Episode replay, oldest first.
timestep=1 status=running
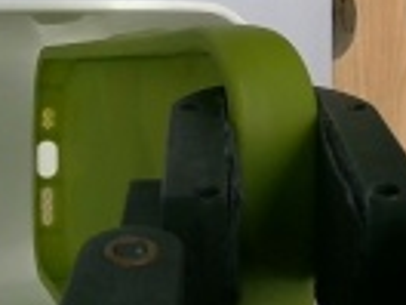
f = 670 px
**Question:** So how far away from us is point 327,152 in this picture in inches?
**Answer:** Its depth is about 3.6 inches.

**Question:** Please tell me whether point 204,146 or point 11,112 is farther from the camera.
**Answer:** Point 11,112 is further.

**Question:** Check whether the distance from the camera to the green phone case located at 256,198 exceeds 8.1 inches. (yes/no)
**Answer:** no

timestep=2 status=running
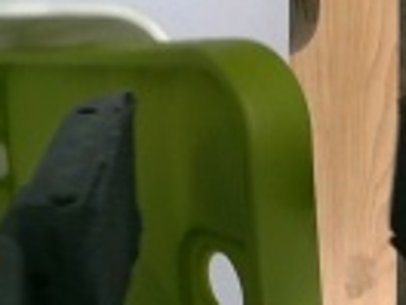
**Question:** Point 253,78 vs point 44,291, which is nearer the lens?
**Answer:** Point 44,291, it seems.

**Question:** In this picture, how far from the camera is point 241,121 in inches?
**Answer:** Somewhere near 3.8 inches.

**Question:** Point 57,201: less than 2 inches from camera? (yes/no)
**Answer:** no

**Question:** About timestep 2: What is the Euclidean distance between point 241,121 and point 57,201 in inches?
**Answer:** Straight line: 1.3 inches.

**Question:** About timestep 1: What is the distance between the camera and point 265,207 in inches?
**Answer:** Around 3.7 inches.

